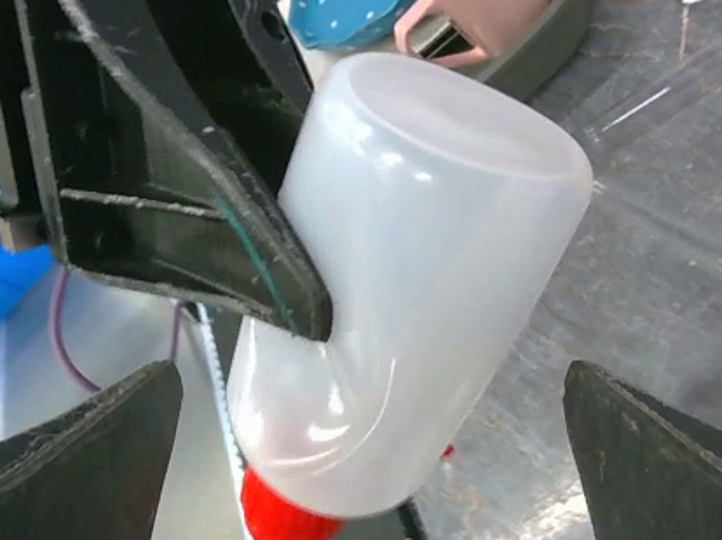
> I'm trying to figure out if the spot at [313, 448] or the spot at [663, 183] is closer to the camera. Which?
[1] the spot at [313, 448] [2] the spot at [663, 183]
[1] the spot at [313, 448]
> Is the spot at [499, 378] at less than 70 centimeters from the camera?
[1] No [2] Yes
[2] Yes
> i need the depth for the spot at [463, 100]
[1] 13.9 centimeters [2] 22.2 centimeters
[1] 13.9 centimeters
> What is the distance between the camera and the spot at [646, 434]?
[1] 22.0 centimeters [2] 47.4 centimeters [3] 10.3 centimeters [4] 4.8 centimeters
[3] 10.3 centimeters
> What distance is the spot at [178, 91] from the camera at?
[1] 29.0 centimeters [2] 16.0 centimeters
[2] 16.0 centimeters
